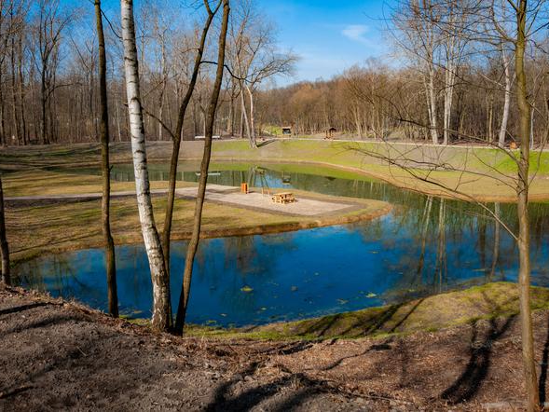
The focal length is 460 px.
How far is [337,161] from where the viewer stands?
49917mm

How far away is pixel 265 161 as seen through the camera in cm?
5646

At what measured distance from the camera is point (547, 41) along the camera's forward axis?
4.92 m

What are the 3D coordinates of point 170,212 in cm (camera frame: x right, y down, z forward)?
(-194, 13, 848)

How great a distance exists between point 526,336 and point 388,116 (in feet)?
9.00

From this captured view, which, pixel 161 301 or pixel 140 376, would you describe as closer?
pixel 140 376

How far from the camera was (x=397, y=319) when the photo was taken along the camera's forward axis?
1068cm

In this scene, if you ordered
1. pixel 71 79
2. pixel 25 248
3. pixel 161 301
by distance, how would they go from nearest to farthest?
pixel 161 301, pixel 25 248, pixel 71 79

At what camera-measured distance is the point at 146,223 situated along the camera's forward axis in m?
7.69

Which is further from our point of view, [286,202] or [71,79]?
[71,79]

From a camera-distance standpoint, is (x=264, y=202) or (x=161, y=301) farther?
(x=264, y=202)

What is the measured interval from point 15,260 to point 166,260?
9.98 metres

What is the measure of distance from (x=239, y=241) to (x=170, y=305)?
10578mm

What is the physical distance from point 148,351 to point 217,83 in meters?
4.57

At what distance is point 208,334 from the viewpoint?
988 cm

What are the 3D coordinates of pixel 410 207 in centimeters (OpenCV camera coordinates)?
(807, 8, 2690)

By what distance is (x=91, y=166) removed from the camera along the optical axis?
173ft

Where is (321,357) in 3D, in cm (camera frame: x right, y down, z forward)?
(80, 261, 784)

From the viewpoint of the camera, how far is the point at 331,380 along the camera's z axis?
20.1ft

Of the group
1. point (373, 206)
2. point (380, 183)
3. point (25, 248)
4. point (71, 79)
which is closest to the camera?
point (25, 248)

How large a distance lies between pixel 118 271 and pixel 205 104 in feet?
221

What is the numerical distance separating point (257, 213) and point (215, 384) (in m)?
18.0

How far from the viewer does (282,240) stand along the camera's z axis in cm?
1883
